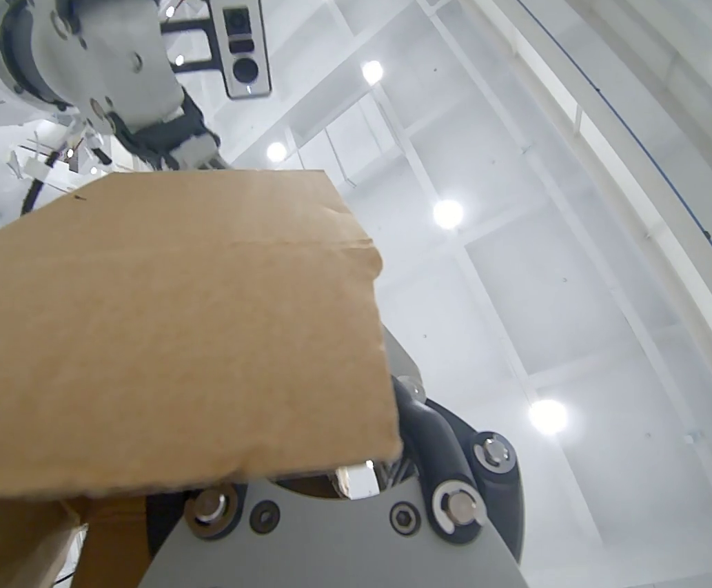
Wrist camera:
Estimate how far the point at (x=667, y=279) lies from the carton at (x=139, y=328) in the physical scene. I need it in feet.
=> As the crow flies, the carton at (x=139, y=328) to the point at (x=667, y=279) is 16.0 ft.
Which of the point at (x=156, y=502) or the point at (x=428, y=296) is the shorter distance from the camera?
=> In the depth comparison of the point at (x=156, y=502) and the point at (x=428, y=296), the closer one is the point at (x=156, y=502).
For this image, determine the depth of the carton at (x=139, y=328). I need it in feet.
=> Along the camera's viewing axis, the carton at (x=139, y=328) is 0.2 ft out.
I'm checking: the point at (x=613, y=184) further than 5.3 ft from the camera?
=> yes
From where the camera is, is the point at (x=690, y=167) the more distant one compared to the point at (x=501, y=530)?
=> yes
Out of the point at (x=667, y=279) and the point at (x=607, y=372), which is closer in?
=> Of the point at (x=667, y=279) and the point at (x=607, y=372), the one in front from the camera's view is the point at (x=667, y=279).
